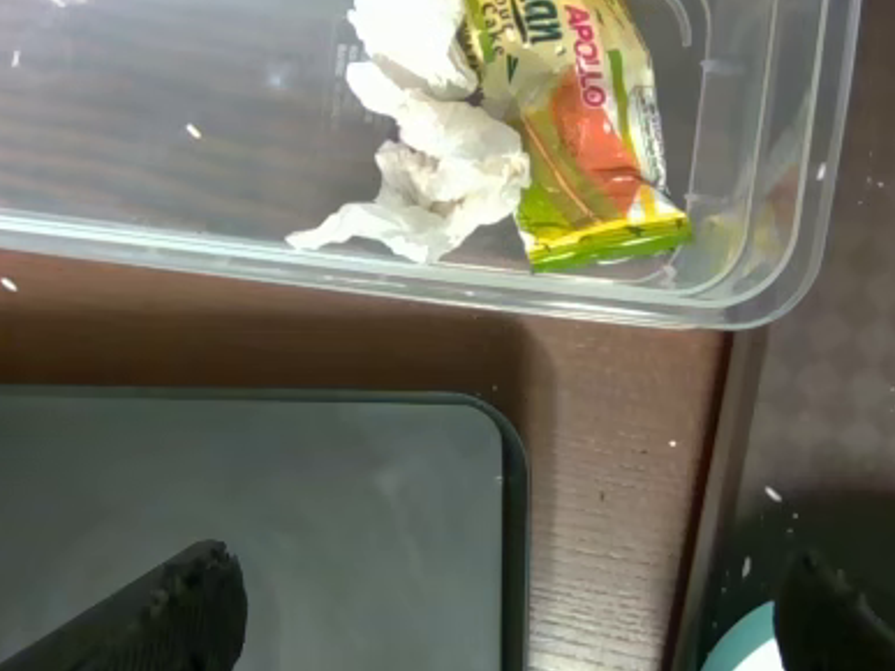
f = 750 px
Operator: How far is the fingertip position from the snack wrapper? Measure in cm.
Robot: 19.0 centimeters
